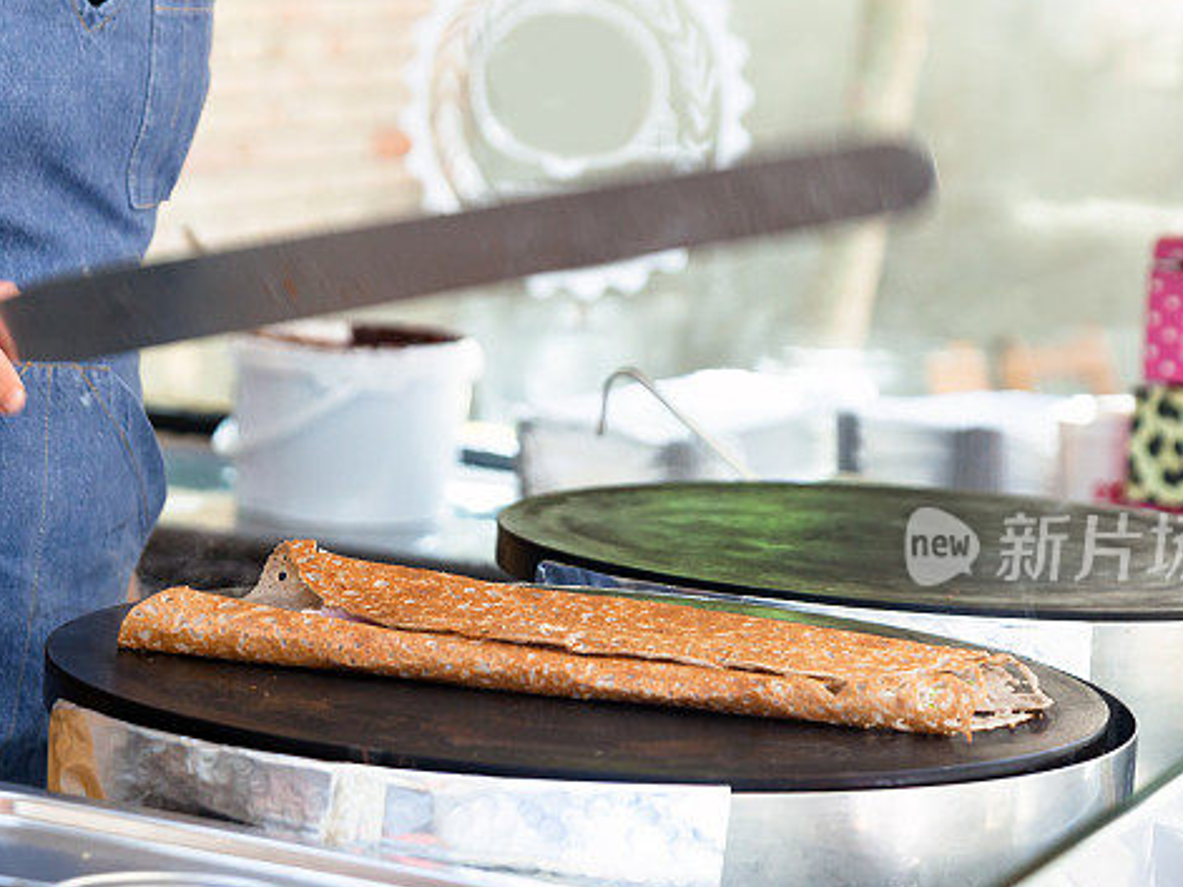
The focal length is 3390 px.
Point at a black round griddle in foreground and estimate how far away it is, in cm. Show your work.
Location: (543, 722)
Edges: (54, 692), (1123, 729)
Size in pixels = √((1123 - 54)² + (729 - 692)²) = 1070 px
True size ≈ 39.3 cm
Distance = focal length × true size / size in pixels = 3390 × 39.3 / 1070 = 124.5 cm
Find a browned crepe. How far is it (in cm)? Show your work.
Location: (581, 649)
Edges: (144, 604), (1048, 702)
Size in pixels = √((1048 - 144)² + (702 - 604)²) = 909 px
True size ≈ 35.1 cm
Distance = focal length × true size / size in pixels = 3390 × 35.1 / 909 = 130.9 cm
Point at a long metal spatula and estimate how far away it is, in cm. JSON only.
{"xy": [408, 262], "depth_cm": 117.1}
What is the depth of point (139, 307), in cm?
122.1
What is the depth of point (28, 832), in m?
1.160
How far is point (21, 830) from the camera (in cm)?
116.1
